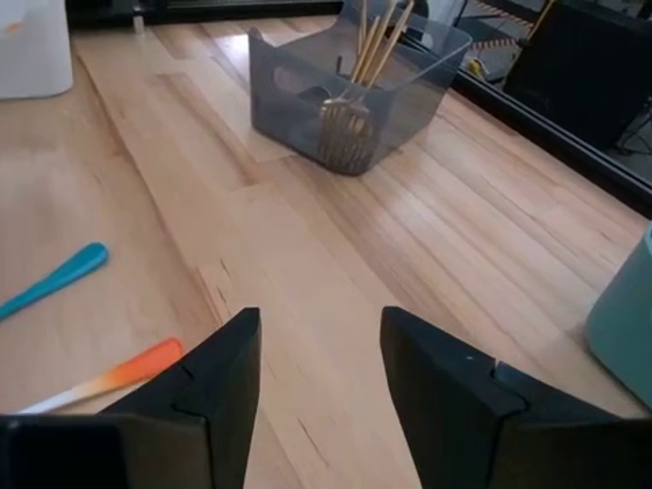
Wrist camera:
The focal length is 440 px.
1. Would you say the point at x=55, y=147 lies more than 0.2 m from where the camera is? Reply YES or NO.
YES
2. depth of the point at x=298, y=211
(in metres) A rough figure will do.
0.33 m
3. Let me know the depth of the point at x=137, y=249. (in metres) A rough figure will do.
0.27 m
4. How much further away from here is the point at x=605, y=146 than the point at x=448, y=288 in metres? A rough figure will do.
1.86 m
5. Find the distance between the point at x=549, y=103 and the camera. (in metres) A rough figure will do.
2.20 m
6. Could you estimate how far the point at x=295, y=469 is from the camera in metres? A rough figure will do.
0.20 m
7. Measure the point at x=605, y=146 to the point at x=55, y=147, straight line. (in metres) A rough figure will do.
2.40 m
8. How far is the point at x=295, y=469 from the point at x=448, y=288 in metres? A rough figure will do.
0.16 m
